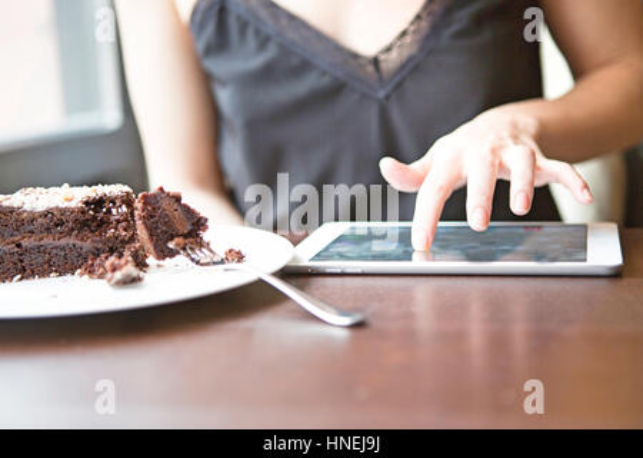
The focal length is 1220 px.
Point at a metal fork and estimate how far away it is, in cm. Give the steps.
Position in the image: (277, 284)
Edge pixels: (182, 248), (362, 322)
Apparent span = √((362 - 182)² + (322 - 248)²) = 195 px
True span ≈ 10.0 cm
Distance = focal length · true span / apparent span = 1220 · 10.0 / 195 = 62.6 cm
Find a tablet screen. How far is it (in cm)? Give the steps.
Position in the image: (462, 245)
Edge pixels: (310, 259), (585, 242)
Apparent span = √((585 - 310)² + (259 - 242)²) = 276 px
True span ≈ 17.2 cm
Distance = focal length · true span / apparent span = 1220 · 17.2 / 276 = 76.0 cm
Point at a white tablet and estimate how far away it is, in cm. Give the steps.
Position in the image: (463, 251)
Edge pixels: (297, 251), (620, 251)
Apparent span = 620 - 297 = 323 px
True span ≈ 19.8 cm
Distance = focal length · true span / apparent span = 1220 · 19.8 / 323 = 74.8 cm
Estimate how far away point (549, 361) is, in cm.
56.3
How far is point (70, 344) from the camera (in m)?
0.607
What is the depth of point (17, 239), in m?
0.743
